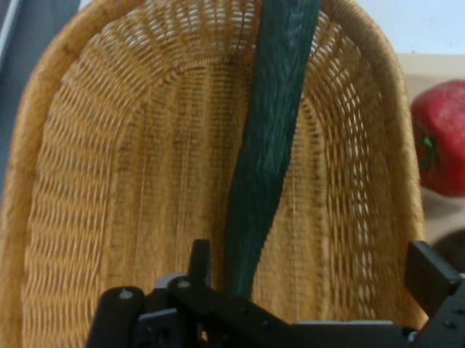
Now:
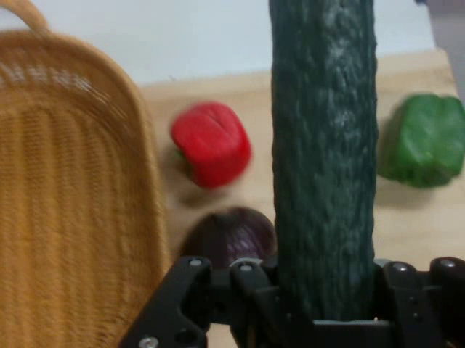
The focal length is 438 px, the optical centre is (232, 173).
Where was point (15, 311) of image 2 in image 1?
hidden
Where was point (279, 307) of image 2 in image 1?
on the gripper
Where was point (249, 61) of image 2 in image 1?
out of view
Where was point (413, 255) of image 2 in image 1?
out of view
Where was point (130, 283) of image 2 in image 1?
[332, 297]
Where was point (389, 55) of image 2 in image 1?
out of view
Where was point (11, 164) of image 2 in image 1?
[199, 127]
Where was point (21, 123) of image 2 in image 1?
[215, 83]
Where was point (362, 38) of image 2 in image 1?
moved
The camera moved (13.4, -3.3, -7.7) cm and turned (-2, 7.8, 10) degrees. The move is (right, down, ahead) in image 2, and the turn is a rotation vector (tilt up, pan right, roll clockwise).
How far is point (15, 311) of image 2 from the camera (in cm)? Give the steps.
In image 1: hidden, so can't triangulate
Depth by eye ≈ 40.0 cm
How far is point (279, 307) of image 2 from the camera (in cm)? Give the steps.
In image 1: it moves with the camera, so can't triangulate
Depth by eye ≈ 11.2 cm
